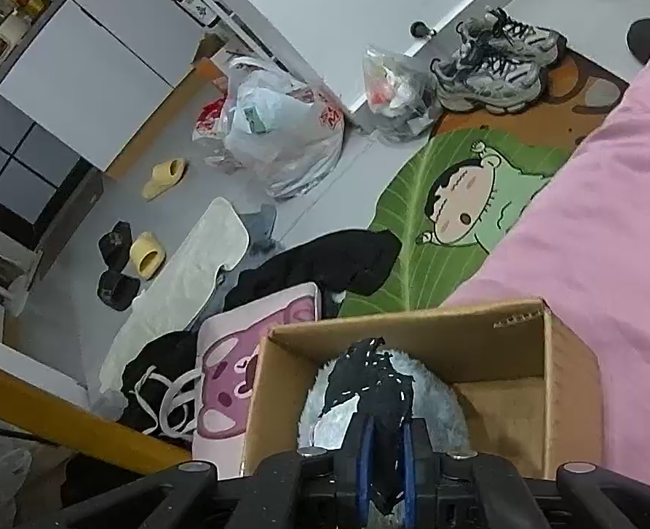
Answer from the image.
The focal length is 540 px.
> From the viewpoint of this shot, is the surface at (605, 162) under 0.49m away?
yes
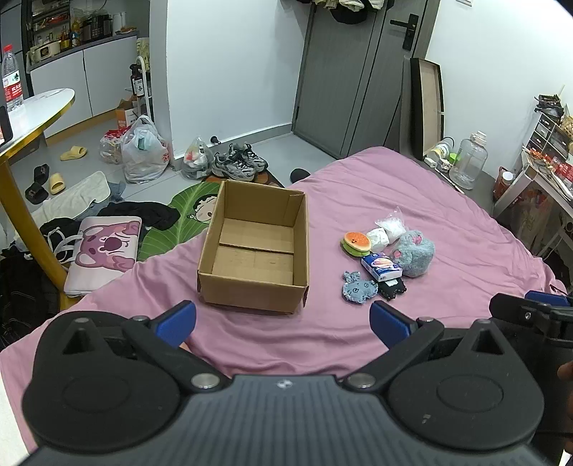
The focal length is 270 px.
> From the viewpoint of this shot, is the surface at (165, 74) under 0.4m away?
no
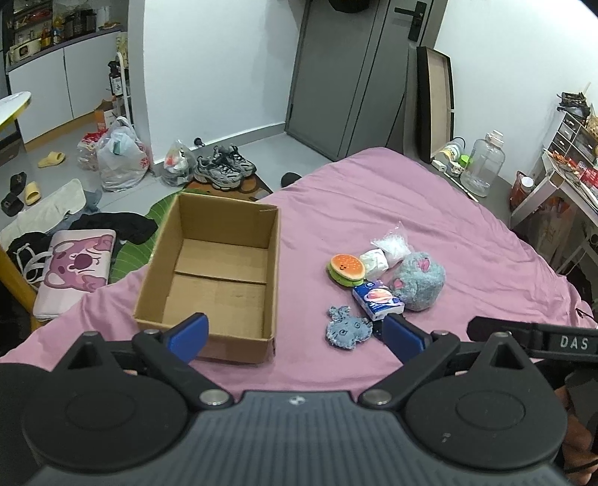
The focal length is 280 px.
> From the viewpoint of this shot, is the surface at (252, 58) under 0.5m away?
no
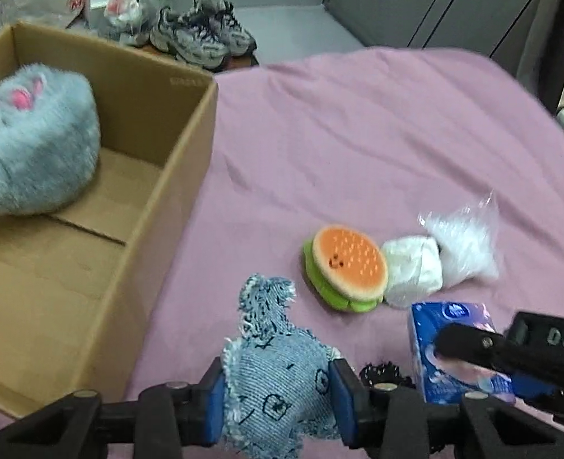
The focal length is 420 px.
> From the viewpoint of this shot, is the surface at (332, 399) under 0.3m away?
yes
